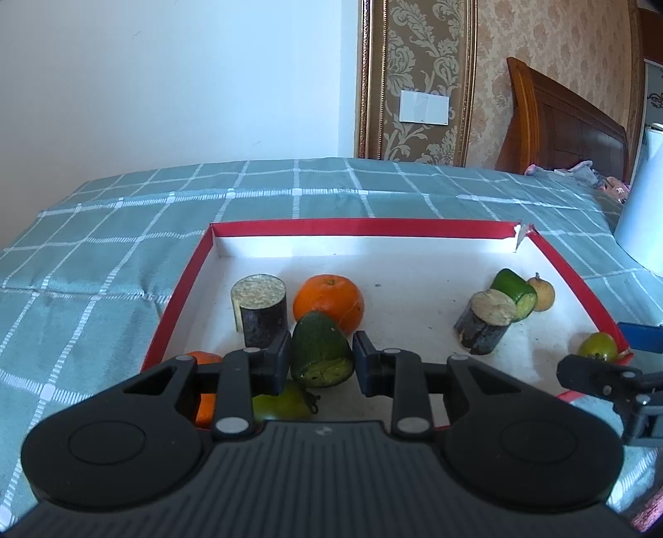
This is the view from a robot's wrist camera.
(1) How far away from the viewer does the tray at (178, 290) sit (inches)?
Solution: 7.4 in.
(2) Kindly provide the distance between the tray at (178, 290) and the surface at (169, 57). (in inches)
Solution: 26.7 in.
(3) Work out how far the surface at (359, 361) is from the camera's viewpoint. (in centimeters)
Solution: 11.4 cm.
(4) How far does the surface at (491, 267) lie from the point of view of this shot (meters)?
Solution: 0.265 m.
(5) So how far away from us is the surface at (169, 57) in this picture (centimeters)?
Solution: 54.9 cm.
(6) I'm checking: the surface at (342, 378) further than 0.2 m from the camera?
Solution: No.
